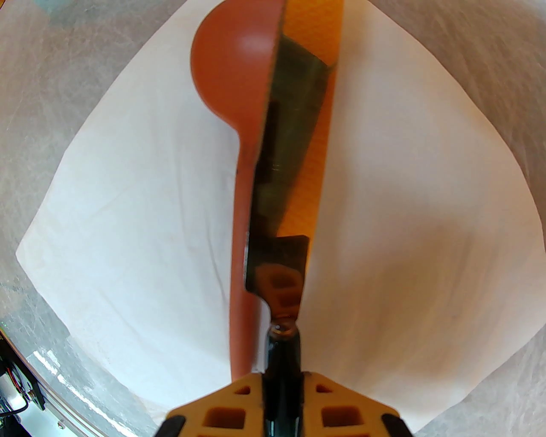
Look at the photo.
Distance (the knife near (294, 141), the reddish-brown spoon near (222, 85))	2.7 cm
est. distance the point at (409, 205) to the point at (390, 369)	6.1 cm
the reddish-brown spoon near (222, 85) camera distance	7.2 cm
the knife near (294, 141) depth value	7.1 cm
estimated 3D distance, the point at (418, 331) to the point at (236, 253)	6.8 cm
